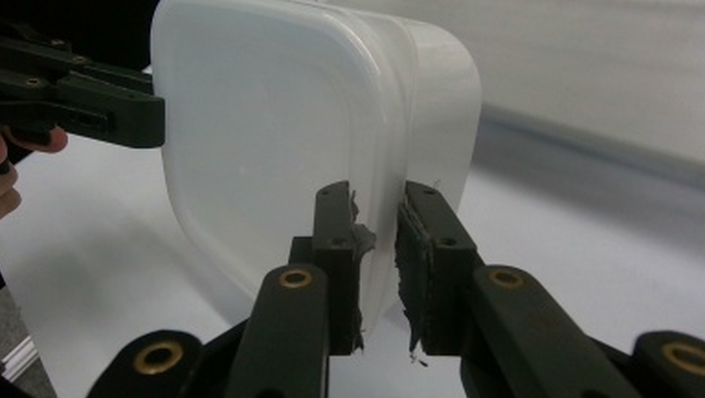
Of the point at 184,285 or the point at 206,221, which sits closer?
the point at 206,221

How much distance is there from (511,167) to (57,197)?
1.273 feet

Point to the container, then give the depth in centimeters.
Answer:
[292,129], 14.0 centimeters

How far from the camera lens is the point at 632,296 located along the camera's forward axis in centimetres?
18.7

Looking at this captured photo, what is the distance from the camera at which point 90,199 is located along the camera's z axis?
0.344 m

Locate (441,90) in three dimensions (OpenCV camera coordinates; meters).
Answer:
(0.030, -0.037, 0.135)

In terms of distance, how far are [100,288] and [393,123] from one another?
0.274 metres

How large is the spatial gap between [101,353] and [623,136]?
333mm

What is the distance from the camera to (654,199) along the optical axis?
0.210 metres

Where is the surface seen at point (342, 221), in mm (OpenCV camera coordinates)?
(-2, 5, 88)

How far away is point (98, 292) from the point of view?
0.277 m

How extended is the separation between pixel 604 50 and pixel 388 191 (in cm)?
23.7

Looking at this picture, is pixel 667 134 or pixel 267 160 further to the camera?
pixel 667 134

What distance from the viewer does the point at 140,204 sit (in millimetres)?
321

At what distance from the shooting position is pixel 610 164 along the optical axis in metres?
0.229

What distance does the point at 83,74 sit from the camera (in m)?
0.178

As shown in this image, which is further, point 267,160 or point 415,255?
point 267,160

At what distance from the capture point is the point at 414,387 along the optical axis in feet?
0.620
